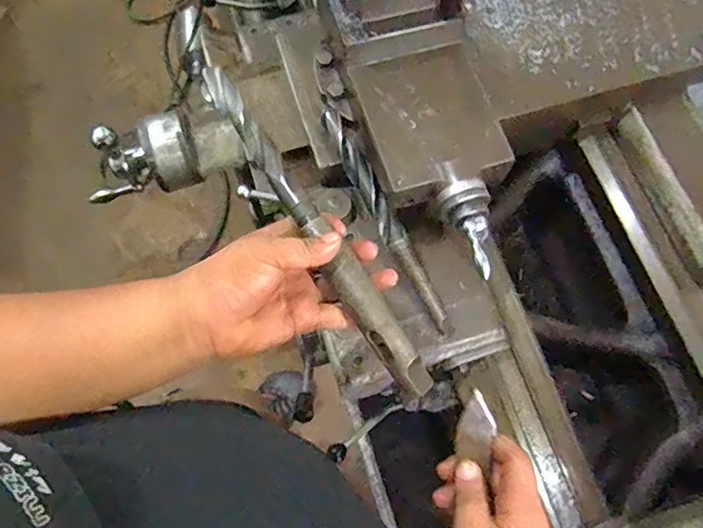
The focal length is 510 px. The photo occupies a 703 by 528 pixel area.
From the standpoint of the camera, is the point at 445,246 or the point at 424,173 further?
the point at 445,246

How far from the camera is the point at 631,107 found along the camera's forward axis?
0.68 meters

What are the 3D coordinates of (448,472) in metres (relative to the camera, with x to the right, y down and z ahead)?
(0.076, 0.164, 0.402)

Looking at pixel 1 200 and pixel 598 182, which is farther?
pixel 1 200

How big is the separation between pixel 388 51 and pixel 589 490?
54.5 centimetres

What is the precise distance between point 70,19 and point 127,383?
6.245ft

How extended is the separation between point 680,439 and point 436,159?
48.7cm

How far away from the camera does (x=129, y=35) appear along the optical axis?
1.76 metres

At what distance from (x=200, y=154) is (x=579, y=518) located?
623mm

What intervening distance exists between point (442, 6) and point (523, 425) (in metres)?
0.48

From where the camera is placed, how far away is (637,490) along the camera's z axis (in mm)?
676

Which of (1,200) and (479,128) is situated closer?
(479,128)

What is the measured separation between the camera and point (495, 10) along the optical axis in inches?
26.79

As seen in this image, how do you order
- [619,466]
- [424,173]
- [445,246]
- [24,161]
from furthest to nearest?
[24,161]
[619,466]
[445,246]
[424,173]

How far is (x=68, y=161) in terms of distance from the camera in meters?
1.68

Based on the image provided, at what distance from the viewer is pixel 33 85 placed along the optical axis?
5.651ft

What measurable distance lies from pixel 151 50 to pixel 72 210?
0.61 meters

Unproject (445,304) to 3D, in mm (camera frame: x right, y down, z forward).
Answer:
(113, 48, 611)

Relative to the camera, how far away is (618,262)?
744 millimetres

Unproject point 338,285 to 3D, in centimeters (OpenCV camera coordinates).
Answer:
(-1.0, 1.6, 38.5)

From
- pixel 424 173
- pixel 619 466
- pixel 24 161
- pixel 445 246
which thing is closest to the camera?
pixel 424 173

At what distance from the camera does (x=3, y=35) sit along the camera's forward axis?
5.728ft

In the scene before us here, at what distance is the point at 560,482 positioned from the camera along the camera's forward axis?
587 mm
